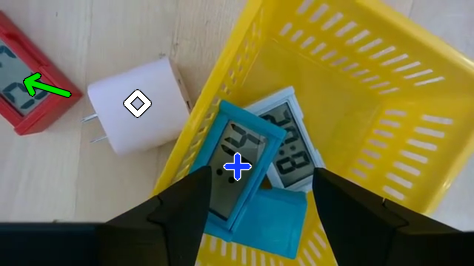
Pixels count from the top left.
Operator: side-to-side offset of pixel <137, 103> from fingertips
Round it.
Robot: Left 6 cm.
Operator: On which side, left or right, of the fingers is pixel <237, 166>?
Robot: Left.
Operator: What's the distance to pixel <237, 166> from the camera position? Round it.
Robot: 12 cm.
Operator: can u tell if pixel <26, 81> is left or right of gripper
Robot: Left.
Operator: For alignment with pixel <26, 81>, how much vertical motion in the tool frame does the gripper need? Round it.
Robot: Up 4 cm.
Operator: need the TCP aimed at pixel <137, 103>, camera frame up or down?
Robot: Up.
